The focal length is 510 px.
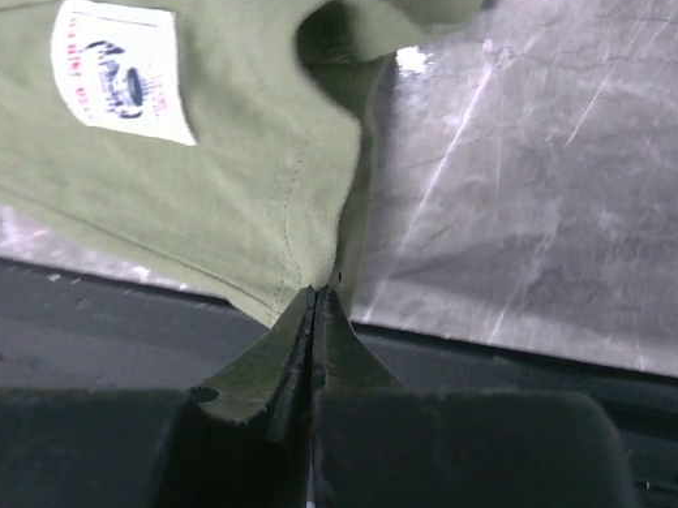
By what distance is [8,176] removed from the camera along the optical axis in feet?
0.647

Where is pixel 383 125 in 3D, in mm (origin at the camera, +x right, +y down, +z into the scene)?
(12, -34, 134)

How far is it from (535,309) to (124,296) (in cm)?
16.1

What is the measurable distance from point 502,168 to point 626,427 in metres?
0.089

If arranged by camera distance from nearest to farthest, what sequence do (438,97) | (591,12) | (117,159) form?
1. (591,12)
2. (438,97)
3. (117,159)

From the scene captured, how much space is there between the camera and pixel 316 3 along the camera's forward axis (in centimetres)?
10.9

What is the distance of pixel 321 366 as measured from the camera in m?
0.090

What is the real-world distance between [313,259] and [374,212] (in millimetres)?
23

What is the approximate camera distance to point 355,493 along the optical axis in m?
0.030

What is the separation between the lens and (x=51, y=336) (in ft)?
0.827

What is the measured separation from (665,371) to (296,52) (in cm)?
13.3

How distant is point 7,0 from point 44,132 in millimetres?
43

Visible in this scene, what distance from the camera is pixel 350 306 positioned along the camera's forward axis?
0.173 metres

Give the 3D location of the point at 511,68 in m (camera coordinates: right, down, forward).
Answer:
(0.039, -0.042, 0.115)

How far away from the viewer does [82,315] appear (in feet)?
0.767

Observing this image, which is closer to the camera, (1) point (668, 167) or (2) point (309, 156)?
(1) point (668, 167)

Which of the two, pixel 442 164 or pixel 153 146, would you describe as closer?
pixel 442 164

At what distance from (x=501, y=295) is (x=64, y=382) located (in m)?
0.234

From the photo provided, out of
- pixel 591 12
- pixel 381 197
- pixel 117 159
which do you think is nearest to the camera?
pixel 591 12

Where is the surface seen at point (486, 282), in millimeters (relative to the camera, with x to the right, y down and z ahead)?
(43, 8, 150)

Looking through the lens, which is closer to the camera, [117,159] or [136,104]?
[136,104]

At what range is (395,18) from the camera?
0.363 feet

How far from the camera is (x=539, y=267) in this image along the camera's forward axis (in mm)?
141
